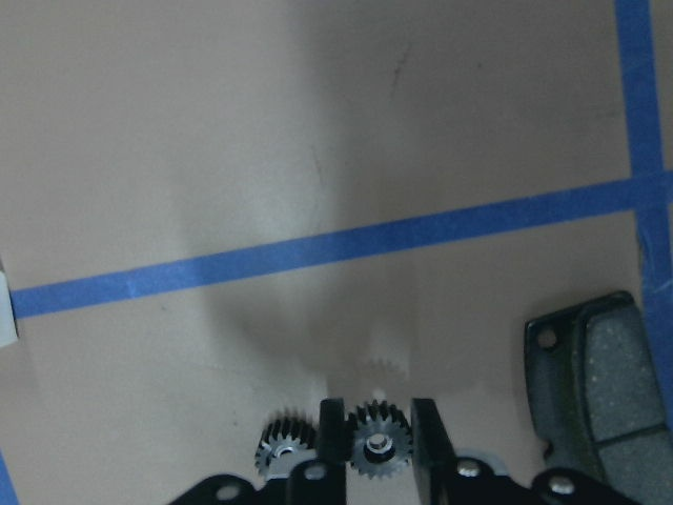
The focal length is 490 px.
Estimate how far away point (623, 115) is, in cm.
14.9
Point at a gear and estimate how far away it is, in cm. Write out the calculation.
Location: (382, 431)
Edges: (379, 403), (382, 475)
Size in the image = √((382 − 379)² + (475 − 403)²) = 72 px
Actual size ≈ 2.2 cm
Distance = focal length × actual size / size in the image = 490 × 2.2 / 72 = 15.0 cm
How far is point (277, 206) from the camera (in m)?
0.16
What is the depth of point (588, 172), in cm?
15.3
